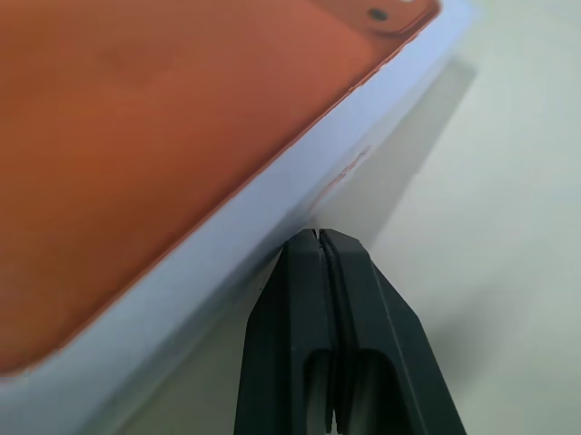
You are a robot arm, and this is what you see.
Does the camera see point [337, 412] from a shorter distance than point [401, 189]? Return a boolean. True
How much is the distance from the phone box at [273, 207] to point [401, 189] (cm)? 6.6 centimeters
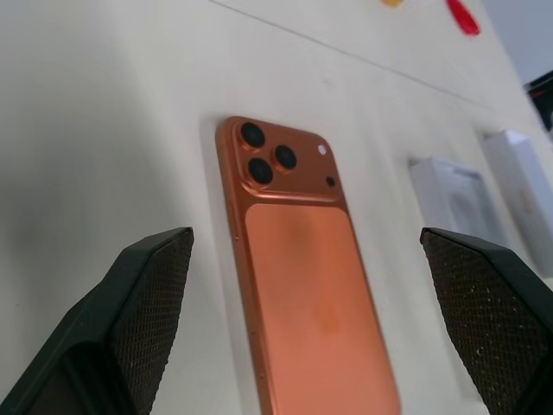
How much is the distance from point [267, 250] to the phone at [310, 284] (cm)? 2.9 centimeters
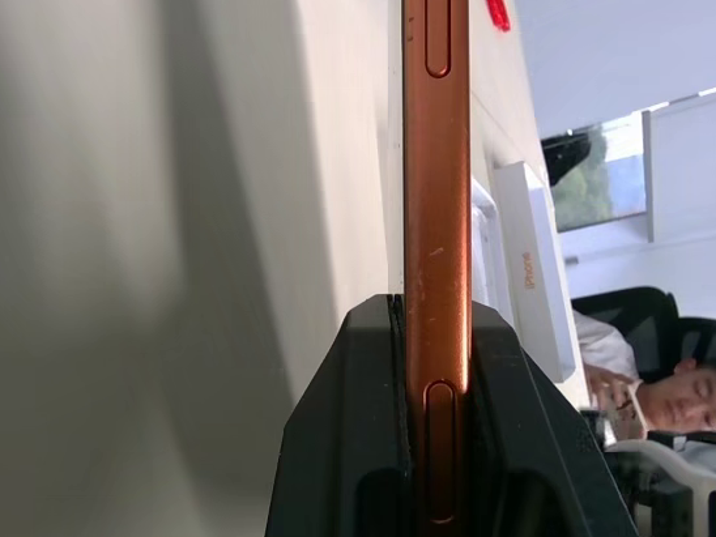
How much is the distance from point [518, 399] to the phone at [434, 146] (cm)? 3.5 centimeters
